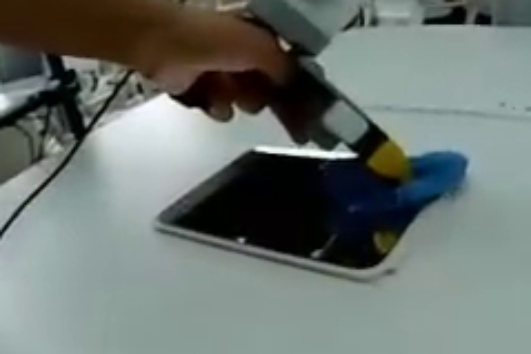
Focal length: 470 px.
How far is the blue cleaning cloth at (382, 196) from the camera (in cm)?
38.1
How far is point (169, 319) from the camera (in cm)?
30.4
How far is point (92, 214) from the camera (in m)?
0.486
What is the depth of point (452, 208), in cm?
34.9
